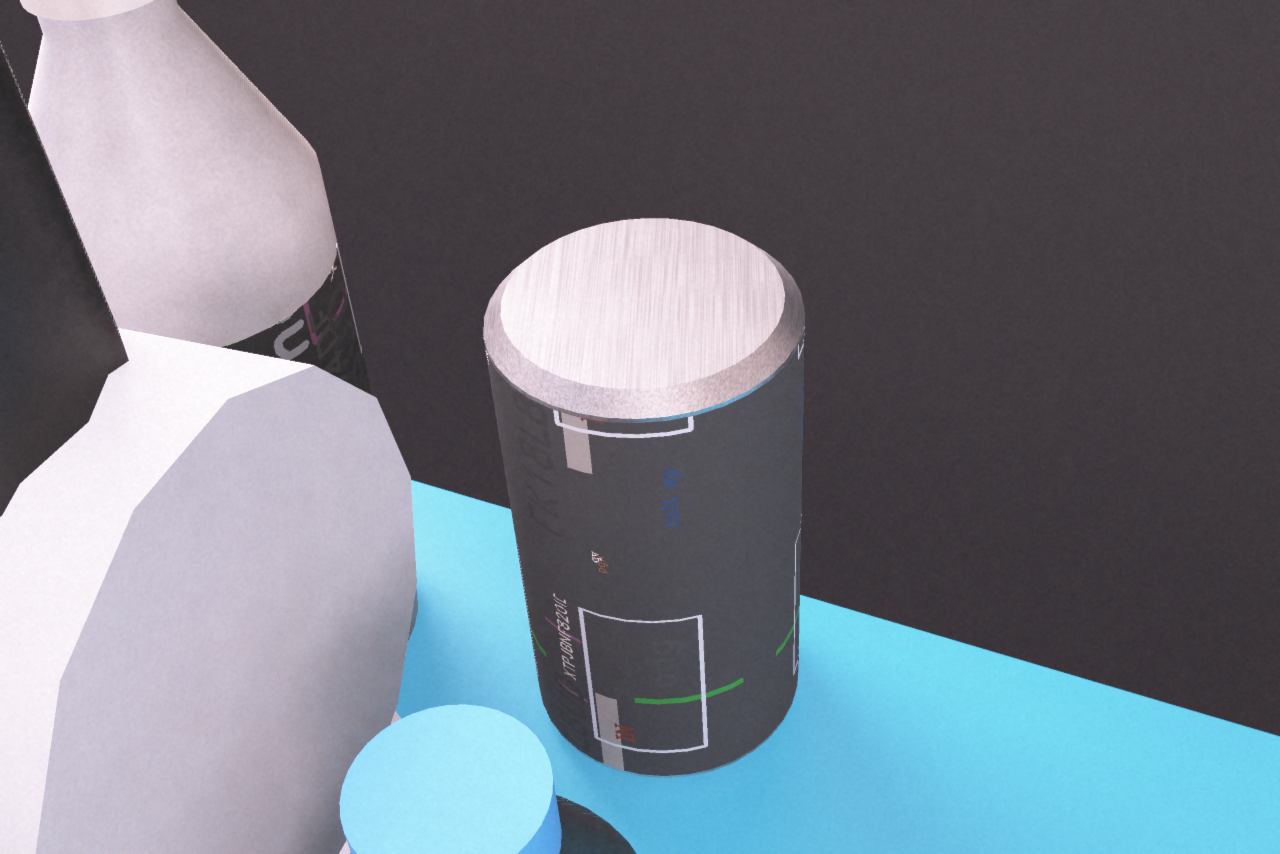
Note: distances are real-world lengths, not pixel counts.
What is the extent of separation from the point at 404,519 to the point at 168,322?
0.224 ft

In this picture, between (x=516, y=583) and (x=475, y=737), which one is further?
(x=516, y=583)

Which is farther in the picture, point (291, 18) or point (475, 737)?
point (291, 18)

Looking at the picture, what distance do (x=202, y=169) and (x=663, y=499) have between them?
0.11 m

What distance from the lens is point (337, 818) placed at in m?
0.28

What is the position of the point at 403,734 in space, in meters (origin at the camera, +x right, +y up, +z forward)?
(-0.034, -0.045, 0.220)

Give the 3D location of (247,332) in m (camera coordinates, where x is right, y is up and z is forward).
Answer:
(-0.081, 0.020, 0.313)

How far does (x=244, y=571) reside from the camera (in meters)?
0.23

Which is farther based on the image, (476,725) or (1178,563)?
(1178,563)

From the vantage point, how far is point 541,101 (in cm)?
78.7

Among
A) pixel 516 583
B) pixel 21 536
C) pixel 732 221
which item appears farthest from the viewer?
pixel 732 221

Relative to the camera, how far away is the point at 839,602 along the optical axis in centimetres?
93.5

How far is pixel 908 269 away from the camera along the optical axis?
29.69 inches

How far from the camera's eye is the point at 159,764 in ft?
0.71

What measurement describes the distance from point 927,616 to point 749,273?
2.072ft

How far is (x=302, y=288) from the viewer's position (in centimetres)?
32.0

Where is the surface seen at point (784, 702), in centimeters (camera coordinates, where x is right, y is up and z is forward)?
(3.5, -6.7, 36.8)

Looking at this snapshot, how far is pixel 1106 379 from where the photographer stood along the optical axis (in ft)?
2.44

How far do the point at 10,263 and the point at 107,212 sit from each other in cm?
10.5

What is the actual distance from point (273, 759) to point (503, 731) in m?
0.05

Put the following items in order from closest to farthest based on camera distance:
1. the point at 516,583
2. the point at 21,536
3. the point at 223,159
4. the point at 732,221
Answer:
the point at 21,536
the point at 223,159
the point at 516,583
the point at 732,221

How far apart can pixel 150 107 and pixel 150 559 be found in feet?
0.39

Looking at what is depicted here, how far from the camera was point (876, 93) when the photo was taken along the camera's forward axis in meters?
0.70
